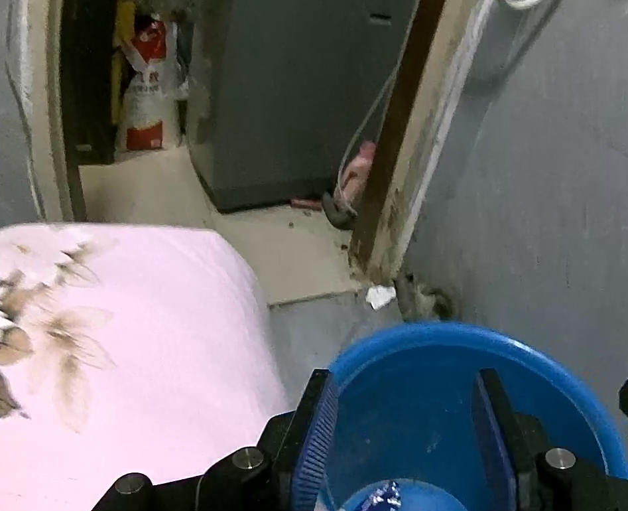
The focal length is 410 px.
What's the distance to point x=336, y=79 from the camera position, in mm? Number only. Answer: 1022
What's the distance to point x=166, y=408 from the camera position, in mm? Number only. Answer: 166
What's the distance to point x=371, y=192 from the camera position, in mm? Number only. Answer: 973
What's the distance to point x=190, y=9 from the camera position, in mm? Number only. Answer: 1237
